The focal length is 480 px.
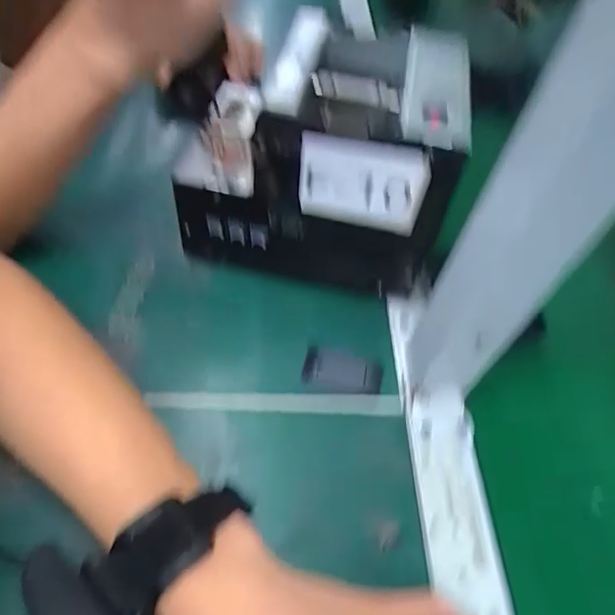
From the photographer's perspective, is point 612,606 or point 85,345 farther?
point 612,606

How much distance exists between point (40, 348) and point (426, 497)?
0.786 ft

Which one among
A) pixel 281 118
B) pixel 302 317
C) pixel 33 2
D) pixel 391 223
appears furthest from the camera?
pixel 33 2

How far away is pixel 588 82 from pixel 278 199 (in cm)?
20.0

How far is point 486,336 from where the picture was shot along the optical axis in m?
0.282

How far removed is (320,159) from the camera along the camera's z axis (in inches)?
11.33

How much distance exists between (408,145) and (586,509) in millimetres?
512

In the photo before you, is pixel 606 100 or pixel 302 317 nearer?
pixel 606 100

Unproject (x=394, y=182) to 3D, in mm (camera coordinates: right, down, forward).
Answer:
(52, -75, 292)

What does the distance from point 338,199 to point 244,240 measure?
0.083m

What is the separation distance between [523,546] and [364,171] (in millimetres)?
518

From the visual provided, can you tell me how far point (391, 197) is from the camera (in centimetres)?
30.1

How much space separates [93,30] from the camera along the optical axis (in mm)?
275

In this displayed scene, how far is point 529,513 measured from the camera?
1.910ft

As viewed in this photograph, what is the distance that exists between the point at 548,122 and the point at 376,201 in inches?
5.15

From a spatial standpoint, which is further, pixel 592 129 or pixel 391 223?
pixel 391 223

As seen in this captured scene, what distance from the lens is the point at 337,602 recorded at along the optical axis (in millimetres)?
233

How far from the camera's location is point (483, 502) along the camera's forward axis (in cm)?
30.8

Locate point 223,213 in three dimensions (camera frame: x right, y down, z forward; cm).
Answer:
(-6.0, -6.7, 34.6)

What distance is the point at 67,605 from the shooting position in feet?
0.714

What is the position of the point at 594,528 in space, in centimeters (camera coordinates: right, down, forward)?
(33.1, 25.5, 55.8)

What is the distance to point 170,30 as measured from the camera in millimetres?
311

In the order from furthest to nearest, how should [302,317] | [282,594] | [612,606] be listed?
[612,606], [302,317], [282,594]
